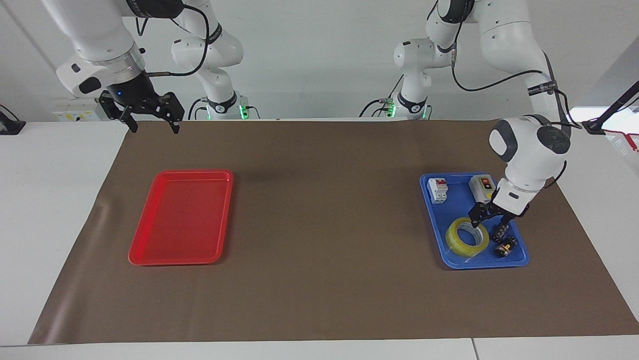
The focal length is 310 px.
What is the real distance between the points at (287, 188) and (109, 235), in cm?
56.3
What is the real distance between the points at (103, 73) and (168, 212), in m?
0.579
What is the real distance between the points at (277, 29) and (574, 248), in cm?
152.8
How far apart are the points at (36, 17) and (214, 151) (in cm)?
122.0
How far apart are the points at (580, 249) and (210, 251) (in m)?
1.131
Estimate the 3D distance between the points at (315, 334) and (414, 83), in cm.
96.8
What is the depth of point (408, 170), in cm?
110.9
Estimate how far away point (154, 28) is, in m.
1.538
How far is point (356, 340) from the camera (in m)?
0.785
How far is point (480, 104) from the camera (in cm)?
204.1
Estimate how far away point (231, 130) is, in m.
1.211
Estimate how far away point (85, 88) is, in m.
0.496
